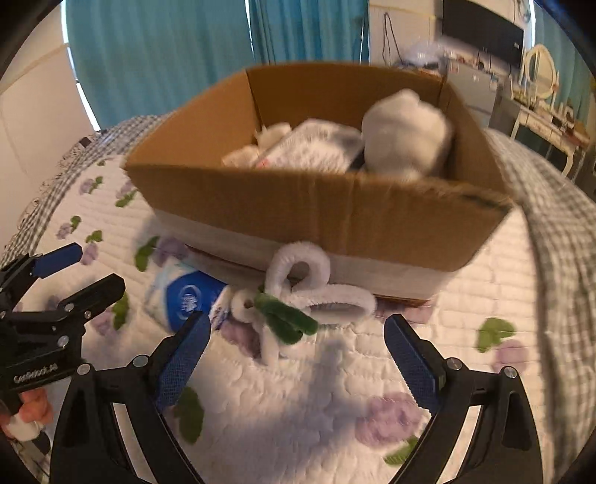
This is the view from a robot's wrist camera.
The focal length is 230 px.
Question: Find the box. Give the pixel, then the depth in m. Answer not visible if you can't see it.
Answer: (320, 209), 0.088 m

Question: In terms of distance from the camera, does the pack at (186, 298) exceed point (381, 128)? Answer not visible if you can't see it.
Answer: yes

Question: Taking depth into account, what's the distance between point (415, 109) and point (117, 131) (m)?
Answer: I'd say 0.813 m.

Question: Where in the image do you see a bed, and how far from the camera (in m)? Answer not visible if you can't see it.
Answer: (282, 391), 0.128 m

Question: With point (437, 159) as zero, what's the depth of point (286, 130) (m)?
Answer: That's about 0.101 m.

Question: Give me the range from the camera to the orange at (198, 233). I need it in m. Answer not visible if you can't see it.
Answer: not visible

